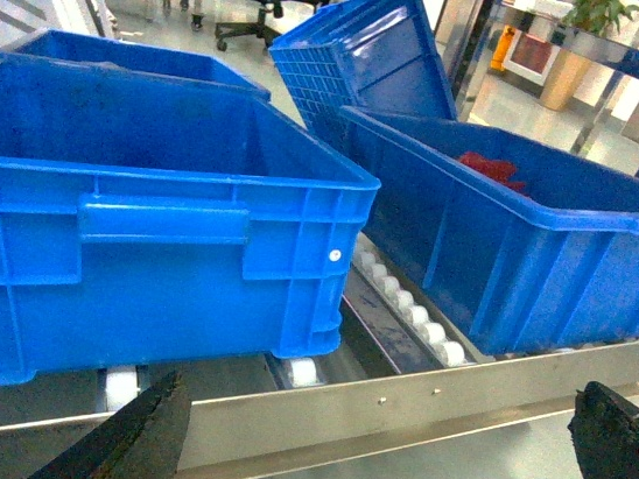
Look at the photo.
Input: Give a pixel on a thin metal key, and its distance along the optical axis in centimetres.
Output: There isn't a thin metal key in this view.
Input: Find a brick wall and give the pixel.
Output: The camera can't see the brick wall from here.
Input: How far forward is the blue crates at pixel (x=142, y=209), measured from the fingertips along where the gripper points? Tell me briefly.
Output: Looks like 19.5 centimeters.
